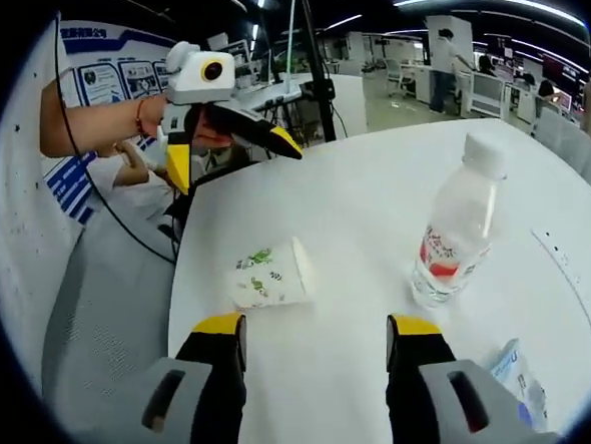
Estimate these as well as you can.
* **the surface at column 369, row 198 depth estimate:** 32 cm
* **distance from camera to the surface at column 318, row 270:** 25 cm
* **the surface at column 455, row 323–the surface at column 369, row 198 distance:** 23 cm
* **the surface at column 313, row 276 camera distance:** 25 cm
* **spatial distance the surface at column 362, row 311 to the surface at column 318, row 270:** 8 cm
